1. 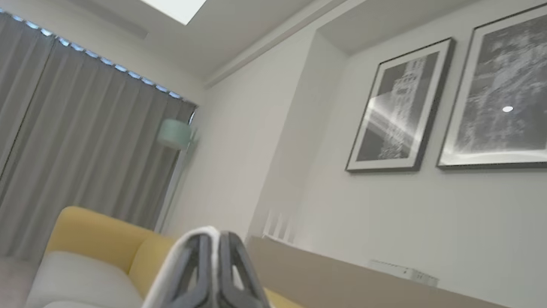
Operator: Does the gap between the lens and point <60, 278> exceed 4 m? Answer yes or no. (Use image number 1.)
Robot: No
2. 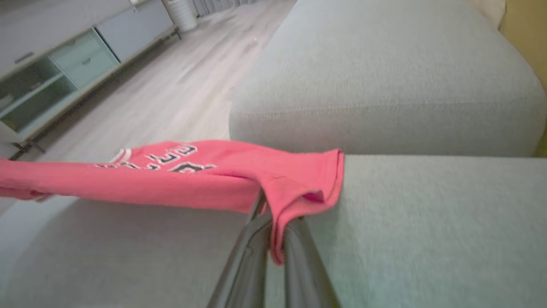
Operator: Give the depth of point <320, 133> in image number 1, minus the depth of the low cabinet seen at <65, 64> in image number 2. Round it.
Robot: 0.8 m
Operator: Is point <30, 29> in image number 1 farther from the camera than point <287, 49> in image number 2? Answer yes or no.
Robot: Yes
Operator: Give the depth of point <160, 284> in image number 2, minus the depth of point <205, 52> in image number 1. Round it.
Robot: -3.4 m
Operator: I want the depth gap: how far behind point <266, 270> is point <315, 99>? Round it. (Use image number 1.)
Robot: 0.6 m
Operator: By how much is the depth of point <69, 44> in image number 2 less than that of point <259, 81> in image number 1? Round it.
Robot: 1.4 m
